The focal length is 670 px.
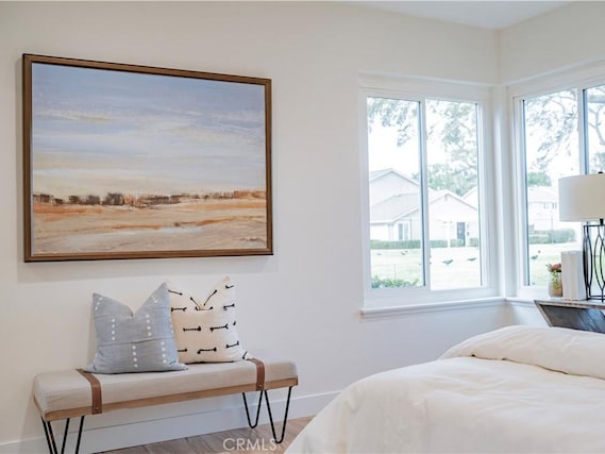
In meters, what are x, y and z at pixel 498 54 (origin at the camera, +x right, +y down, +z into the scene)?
(1.41, -1.24, 4.82)

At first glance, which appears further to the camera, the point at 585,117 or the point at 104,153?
the point at 585,117

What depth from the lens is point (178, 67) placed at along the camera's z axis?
147 inches

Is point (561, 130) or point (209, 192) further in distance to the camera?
point (561, 130)

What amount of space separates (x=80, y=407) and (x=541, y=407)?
197 centimetres

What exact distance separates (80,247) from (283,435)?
146 centimetres

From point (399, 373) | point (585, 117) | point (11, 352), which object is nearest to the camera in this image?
point (399, 373)

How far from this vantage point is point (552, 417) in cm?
186

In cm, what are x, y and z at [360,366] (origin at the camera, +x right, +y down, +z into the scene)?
(37, 88, 426)

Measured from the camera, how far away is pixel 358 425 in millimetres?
2350

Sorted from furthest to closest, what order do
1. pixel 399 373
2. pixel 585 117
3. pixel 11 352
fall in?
pixel 585 117 > pixel 11 352 > pixel 399 373

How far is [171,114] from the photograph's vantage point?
12.1 ft

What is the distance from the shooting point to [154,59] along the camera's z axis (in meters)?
3.68

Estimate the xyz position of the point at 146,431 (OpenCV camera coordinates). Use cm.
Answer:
(-83, 108, 358)

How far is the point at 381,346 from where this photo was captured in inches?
171

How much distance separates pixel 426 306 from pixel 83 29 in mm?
2690

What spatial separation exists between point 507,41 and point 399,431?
3.44m

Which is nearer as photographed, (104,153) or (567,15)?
(104,153)

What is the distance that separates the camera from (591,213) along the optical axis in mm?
3618

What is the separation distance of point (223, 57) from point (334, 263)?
1.40m

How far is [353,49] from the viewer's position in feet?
14.1

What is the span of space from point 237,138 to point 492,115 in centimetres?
208

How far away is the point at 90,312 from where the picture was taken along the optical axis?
3.47 m
